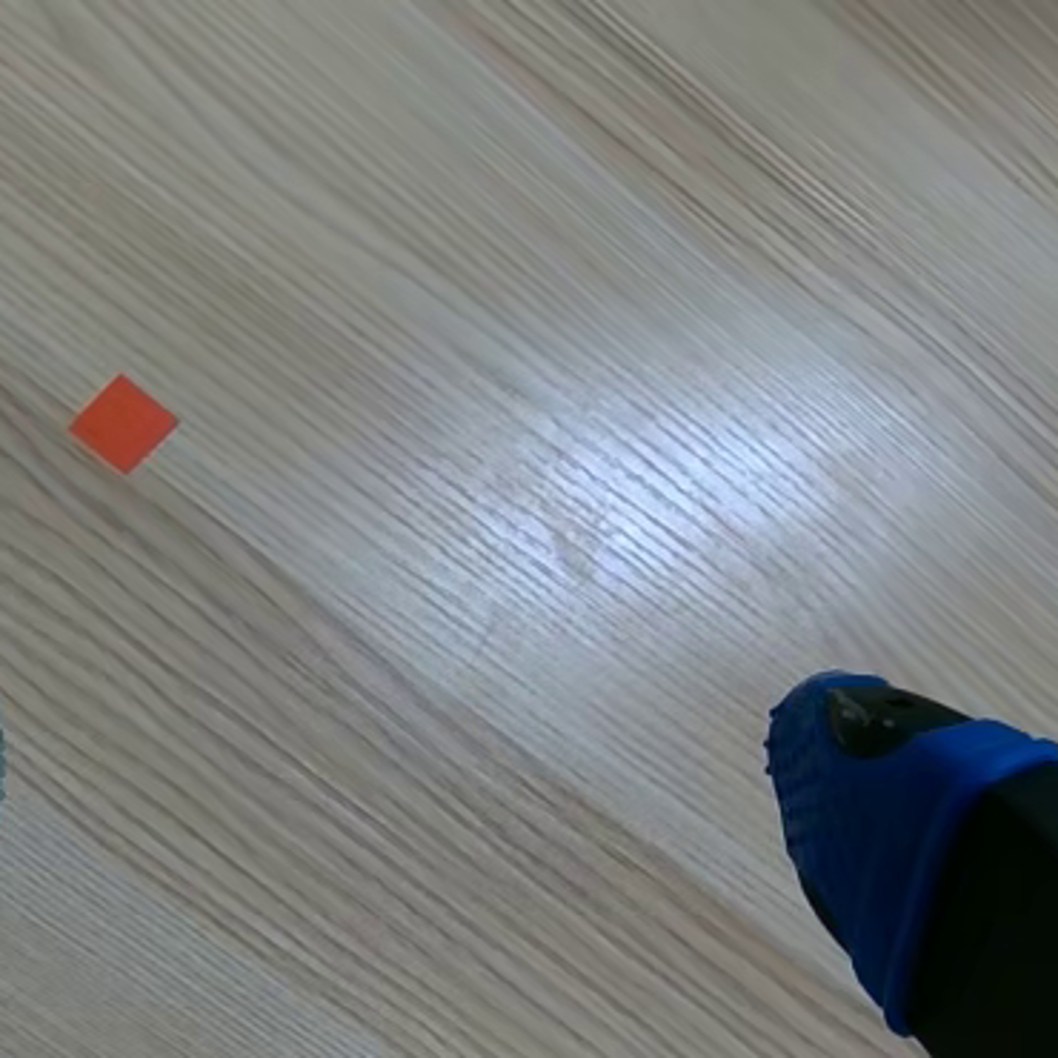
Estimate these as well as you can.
What does the small block seen at (x=124, y=421) measure across in centimeters?
Answer: 2.1 centimeters.
